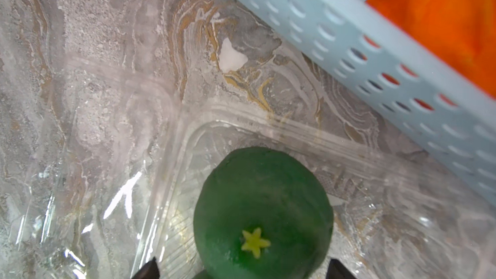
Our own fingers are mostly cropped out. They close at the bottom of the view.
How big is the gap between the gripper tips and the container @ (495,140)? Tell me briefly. Close to 98 mm.
